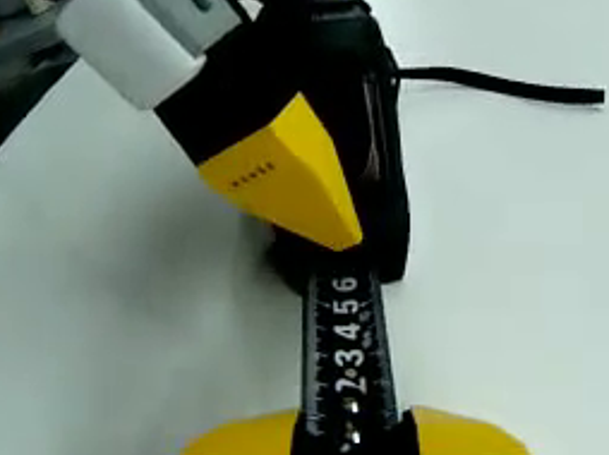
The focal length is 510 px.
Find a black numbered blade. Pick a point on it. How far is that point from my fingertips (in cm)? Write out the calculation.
Where the fingertips would meet: pixel (375, 405), depth: about 12.5 cm
Black numbered blade: pixel (348, 413), depth: about 11.4 cm
Forward = object depth - fingertip depth = 11.4 - 12.5 = -1.1 cm
Right of the fingertips: about -0.7 cm
Down from the fingertips: about -0.3 cm
Total distance = sqrt(forward^2 + right^2 + down^2) = sqrt((-1.1)^2 + (-0.7)^2 + (-0.3)^2) = 1.3 cm
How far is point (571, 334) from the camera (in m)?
0.144
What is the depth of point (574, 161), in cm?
21.7
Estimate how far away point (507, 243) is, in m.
0.181
